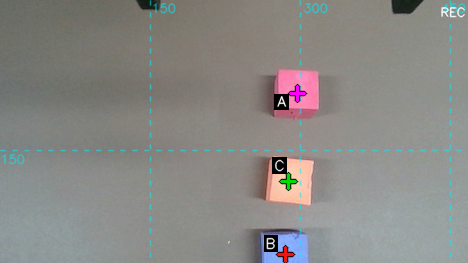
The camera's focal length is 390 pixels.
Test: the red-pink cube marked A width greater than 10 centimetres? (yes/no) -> no
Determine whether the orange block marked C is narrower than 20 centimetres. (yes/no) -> yes
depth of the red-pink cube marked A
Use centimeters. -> about 58.1 centimetres
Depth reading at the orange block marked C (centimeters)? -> about 55.1 centimetres
